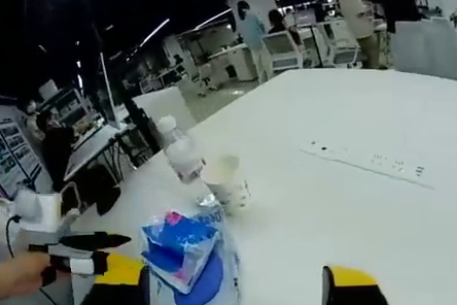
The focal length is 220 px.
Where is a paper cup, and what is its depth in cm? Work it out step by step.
Pixel: (222, 177)
Edge pixels: (216, 161), (240, 209)
Size in pixels = sqrt((240 - 216)^2 + (209 - 161)^2) = 54 px
Real size ≈ 8.5 cm
Distance = focal length * real size / size in pixels = 220 * 8.5 / 54 = 34.6 cm
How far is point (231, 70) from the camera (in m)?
4.313
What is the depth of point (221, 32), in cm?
468.9
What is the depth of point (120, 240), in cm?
31.0
